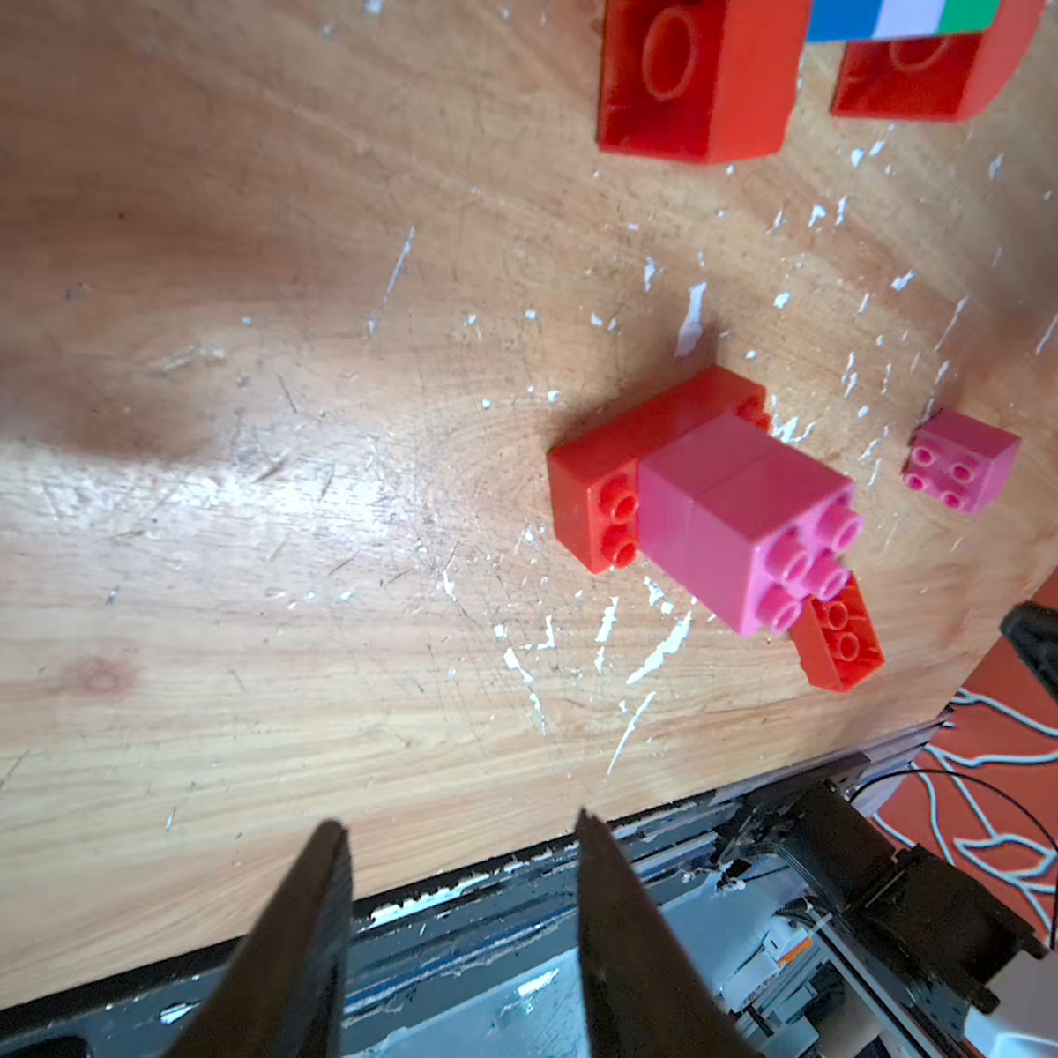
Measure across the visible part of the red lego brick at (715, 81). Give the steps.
Real size ~ 3.6 cm
Opposite edges: (601, 81), (796, 81)
Size in pixels = 796 - 601 = 195 px
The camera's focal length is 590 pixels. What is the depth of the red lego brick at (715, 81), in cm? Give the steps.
Depth = focal length * real size / size in pixels = 590 * 3.6 / 195 = 10.9 cm
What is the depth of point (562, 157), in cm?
12.5
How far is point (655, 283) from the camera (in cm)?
15.3
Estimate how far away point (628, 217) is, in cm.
13.9
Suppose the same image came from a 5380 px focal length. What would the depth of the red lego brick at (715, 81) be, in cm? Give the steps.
Depth = focal length * real size / size in pixels = 5380 * 3.6 / 195 = 99.3 cm
